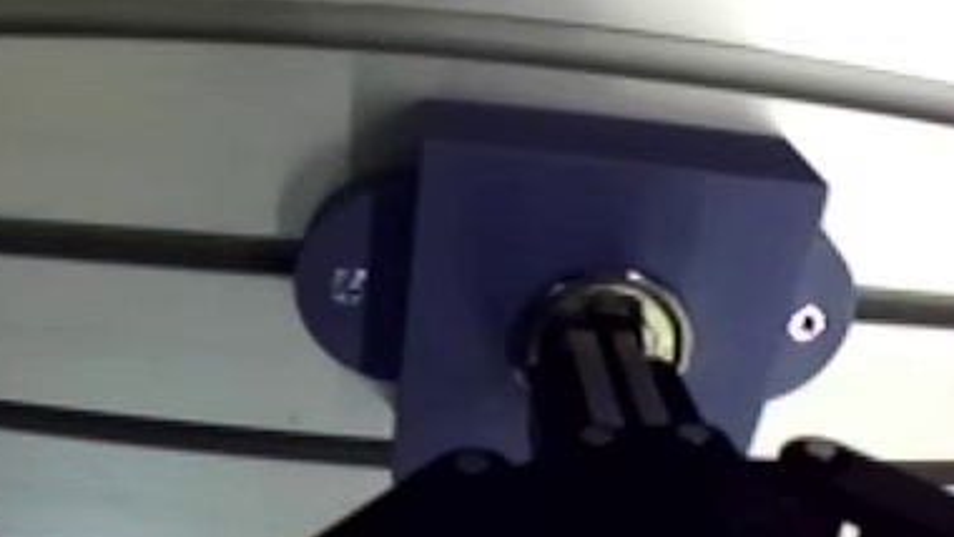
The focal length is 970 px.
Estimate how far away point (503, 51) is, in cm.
18.3
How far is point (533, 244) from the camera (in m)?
0.170
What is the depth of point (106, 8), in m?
0.179
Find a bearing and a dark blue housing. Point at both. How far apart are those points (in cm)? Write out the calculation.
Bearing: at (656, 304), depth ≈ 17.2 cm
Dark blue housing: at (488, 234), depth ≈ 16.9 cm
Offset across the image ≈ 3.3 cm
Depth offset = 17.2 - 16.9 = 0.3 cm
Straight-line distance = √(offset across the image² + depth offset²) = √(3.3² + 0.3²) = 3.3 cm
